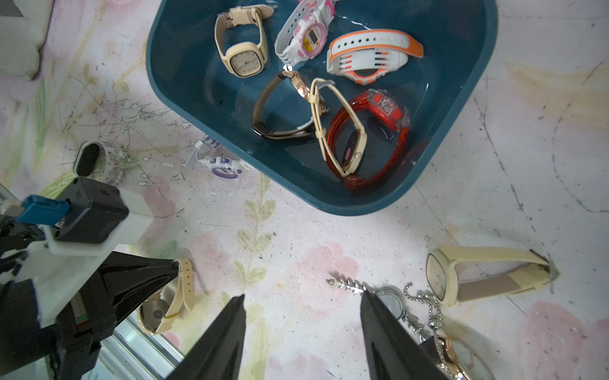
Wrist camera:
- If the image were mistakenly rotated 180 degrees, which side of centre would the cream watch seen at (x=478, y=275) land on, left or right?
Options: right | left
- left
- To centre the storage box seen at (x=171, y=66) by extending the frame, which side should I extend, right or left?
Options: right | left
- left
